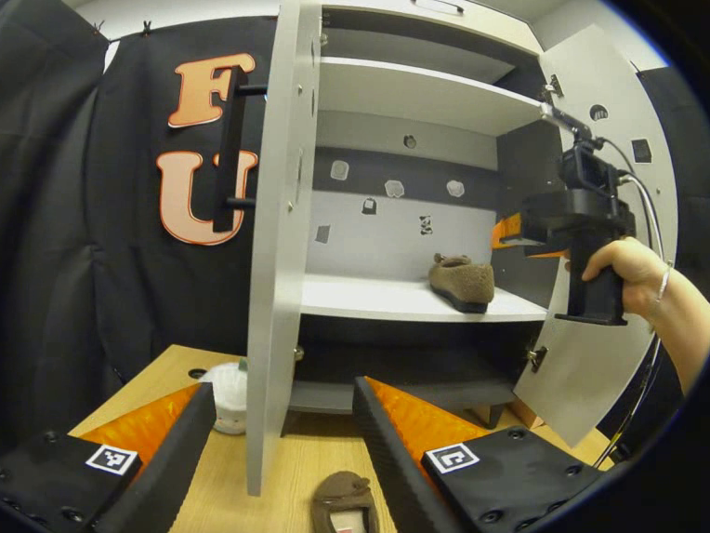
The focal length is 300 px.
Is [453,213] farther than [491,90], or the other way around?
[453,213]

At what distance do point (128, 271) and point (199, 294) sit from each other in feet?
0.880

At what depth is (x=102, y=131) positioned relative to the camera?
0.640 meters

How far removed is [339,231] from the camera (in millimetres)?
708

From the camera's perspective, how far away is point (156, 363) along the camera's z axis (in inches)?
25.62

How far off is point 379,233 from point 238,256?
42.5 centimetres

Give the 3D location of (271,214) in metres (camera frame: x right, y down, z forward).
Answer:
(-0.048, -0.034, 0.165)

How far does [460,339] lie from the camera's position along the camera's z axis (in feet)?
2.542

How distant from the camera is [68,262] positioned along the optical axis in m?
0.589

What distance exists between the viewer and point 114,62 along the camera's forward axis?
58.2 centimetres

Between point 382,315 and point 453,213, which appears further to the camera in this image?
point 453,213

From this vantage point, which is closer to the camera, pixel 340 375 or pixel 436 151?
pixel 340 375

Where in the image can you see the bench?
(284, 479)

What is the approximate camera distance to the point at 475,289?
0.452m

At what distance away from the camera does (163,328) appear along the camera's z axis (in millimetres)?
836

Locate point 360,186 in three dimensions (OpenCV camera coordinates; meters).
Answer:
(0.018, -0.216, 0.693)

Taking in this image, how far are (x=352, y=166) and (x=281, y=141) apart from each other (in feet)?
1.828

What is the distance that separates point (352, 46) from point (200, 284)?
0.890 metres
